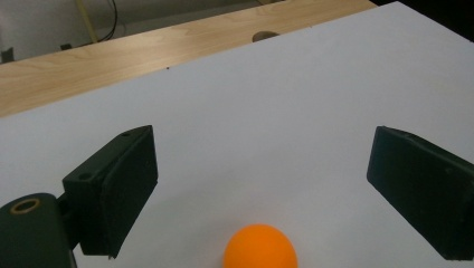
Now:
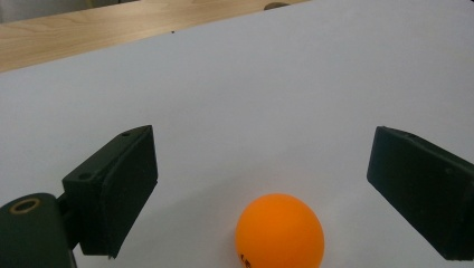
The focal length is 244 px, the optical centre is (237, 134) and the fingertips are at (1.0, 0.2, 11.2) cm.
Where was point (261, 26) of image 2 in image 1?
[250, 57]
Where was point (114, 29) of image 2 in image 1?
[115, 63]
